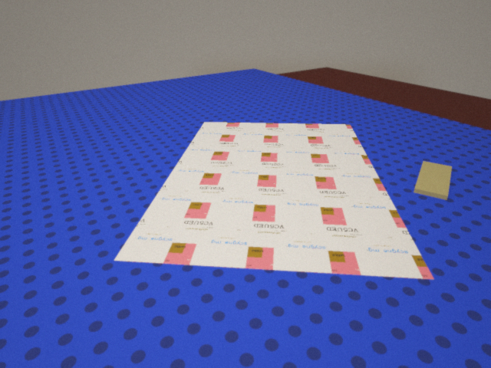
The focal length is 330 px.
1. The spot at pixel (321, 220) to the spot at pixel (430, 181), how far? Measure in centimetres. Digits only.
12.6
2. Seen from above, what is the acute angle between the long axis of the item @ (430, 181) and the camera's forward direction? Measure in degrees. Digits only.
32
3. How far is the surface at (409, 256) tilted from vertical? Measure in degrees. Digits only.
90
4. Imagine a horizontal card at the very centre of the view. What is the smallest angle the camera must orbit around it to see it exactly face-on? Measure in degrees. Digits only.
61
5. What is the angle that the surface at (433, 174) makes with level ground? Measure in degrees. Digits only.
0
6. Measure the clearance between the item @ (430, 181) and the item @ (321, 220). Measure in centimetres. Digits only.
2.4
